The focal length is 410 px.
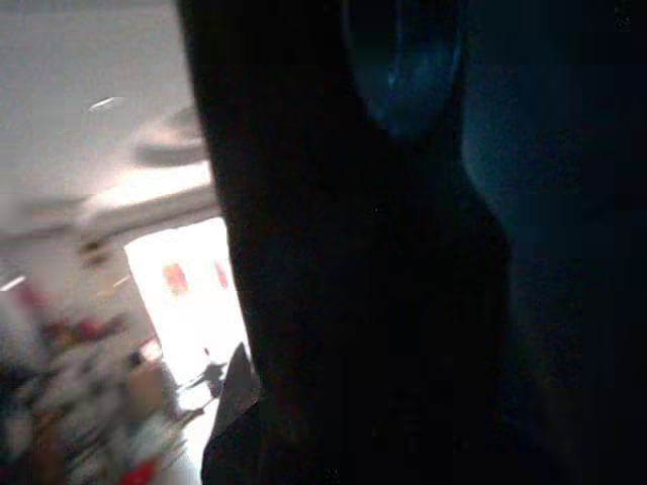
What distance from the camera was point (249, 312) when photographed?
8.6cm

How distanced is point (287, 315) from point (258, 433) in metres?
0.027

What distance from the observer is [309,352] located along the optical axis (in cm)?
8.4

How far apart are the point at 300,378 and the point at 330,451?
0.016 m

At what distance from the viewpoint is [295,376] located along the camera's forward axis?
83mm

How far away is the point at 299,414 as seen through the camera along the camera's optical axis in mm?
83

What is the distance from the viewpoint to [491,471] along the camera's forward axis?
0.087m

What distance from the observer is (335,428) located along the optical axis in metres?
0.083

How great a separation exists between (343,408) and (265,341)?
2.1cm

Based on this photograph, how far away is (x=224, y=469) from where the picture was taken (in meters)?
0.090

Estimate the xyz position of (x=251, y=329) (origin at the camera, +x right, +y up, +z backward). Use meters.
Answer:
(-0.016, -0.018, -0.086)

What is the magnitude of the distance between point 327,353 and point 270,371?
0.040 ft

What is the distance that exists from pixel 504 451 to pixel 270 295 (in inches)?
2.44

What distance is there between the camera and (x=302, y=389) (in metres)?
0.083

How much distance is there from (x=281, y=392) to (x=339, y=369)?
0.013 meters

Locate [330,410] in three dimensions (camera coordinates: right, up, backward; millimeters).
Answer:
(1, -34, -83)

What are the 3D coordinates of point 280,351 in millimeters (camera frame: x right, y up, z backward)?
(-9, -22, -84)

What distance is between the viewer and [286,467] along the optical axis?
83mm
